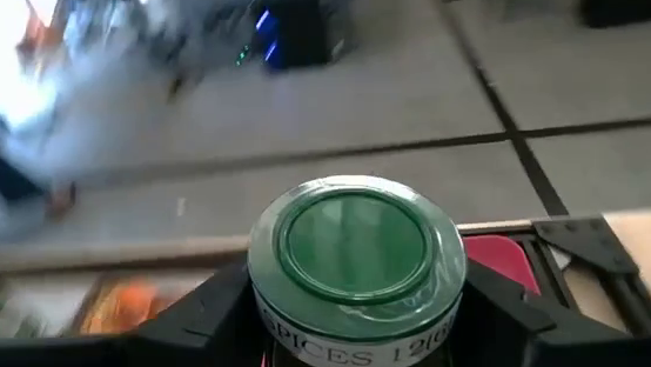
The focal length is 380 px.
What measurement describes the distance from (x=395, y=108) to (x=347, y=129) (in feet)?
1.07

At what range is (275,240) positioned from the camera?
0.268 feet

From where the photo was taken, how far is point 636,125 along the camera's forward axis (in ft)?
5.83

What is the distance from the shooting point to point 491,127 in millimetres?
1940

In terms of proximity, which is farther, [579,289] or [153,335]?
[579,289]

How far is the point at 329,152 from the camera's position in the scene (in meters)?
2.01

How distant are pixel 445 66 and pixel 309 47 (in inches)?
36.77

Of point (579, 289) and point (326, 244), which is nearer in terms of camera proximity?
point (326, 244)

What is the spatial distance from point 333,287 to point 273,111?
2430mm

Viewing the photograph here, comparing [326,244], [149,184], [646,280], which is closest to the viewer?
[326,244]

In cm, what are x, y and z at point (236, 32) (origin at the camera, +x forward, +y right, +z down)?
(316.9, -74.0, -125.5)

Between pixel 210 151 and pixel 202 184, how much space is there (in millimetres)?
304

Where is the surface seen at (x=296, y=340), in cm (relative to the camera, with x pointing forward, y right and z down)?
(7.2, -0.6, 3.0)

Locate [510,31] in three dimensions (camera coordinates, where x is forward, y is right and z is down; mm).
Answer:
(2768, 1321, -1088)

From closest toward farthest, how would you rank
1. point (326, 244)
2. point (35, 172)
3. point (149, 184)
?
point (326, 244) < point (149, 184) < point (35, 172)

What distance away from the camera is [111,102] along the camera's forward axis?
9.568 ft

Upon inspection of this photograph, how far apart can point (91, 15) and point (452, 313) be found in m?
3.76

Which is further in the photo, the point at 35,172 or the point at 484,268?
the point at 35,172

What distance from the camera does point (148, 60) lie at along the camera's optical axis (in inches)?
131.71

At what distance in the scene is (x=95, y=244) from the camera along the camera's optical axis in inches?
68.49

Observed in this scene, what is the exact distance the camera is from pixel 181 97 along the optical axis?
2814mm

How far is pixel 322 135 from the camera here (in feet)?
6.98
